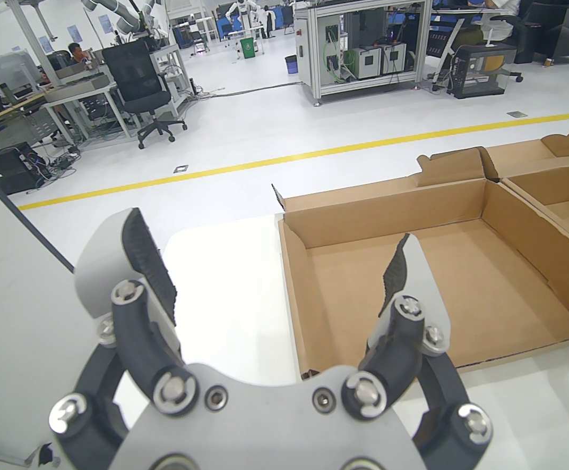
From the camera, how far is the spot at (60, 76)? Measure in feet. Answer in JSON. -> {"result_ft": 9.7}
Tell me the distance from the viewpoint to the spot at (514, 395). Measure in feet. Answer in JSON. -> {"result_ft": 0.8}
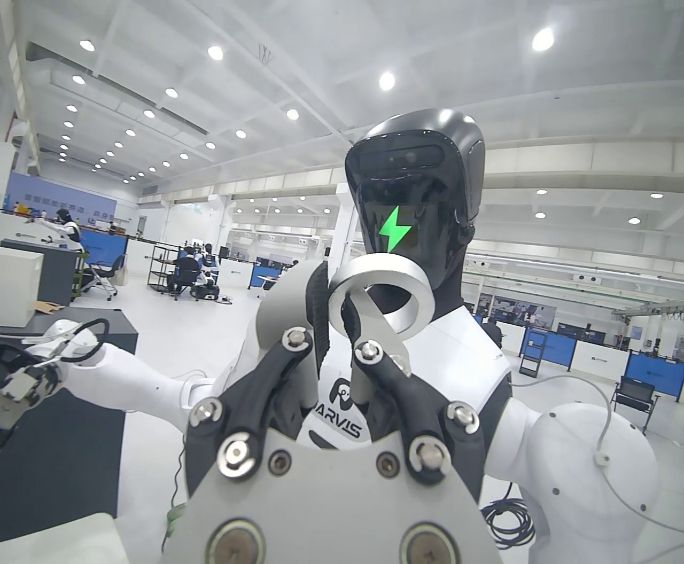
From the camera, how far is the spot at (255, 428)? Measure in feet. Answer in JSON. -> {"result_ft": 0.2}
Tell me the distance from the viewpoint to the spot at (585, 417). Measure in feet. Answer in JSON. -> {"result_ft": 0.8}
